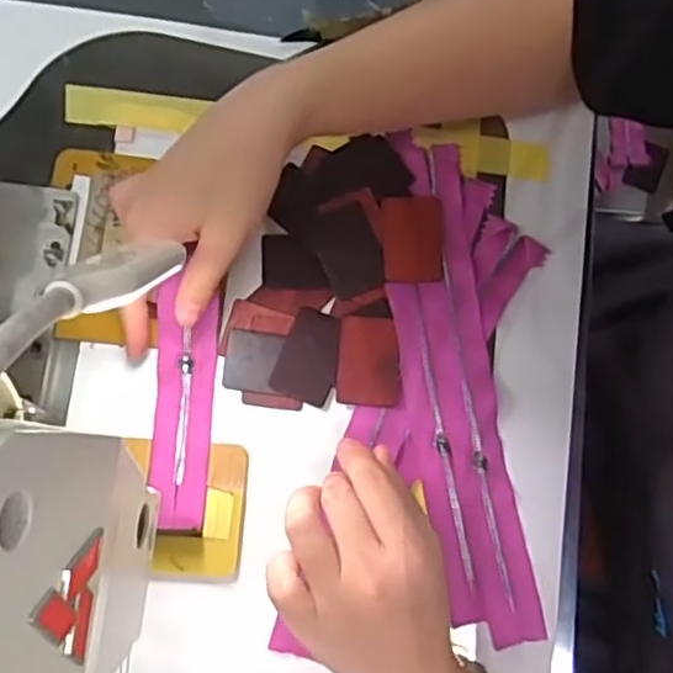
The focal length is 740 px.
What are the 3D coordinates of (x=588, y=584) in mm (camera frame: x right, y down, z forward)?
(179, 177, 515)

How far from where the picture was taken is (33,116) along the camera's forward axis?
46.5 cm

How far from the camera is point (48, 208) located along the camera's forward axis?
44.0cm

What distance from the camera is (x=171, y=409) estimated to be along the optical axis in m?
0.421

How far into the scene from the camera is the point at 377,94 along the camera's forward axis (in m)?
0.384

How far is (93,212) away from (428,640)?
0.302m

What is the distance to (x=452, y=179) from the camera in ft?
1.476

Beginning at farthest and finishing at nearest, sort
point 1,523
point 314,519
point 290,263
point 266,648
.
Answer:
point 290,263 → point 266,648 → point 314,519 → point 1,523

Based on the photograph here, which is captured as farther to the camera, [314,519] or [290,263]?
[290,263]

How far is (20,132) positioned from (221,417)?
0.705 ft

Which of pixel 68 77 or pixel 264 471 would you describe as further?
pixel 68 77

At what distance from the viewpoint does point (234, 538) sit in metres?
0.406

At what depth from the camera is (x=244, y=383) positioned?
42.8 cm

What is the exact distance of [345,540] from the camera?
1.046 feet

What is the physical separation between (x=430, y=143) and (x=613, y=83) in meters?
0.109

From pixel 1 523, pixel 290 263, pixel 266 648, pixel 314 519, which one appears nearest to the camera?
pixel 1 523

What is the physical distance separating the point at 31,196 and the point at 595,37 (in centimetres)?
33.2

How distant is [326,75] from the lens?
0.366m

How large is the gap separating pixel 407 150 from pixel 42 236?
221 millimetres

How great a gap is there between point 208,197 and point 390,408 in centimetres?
15.3

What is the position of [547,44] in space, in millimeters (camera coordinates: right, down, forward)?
(117, -161, 412)

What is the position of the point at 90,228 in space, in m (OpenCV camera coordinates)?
(-0.143, -0.063, 0.442)

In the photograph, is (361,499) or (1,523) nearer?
(1,523)
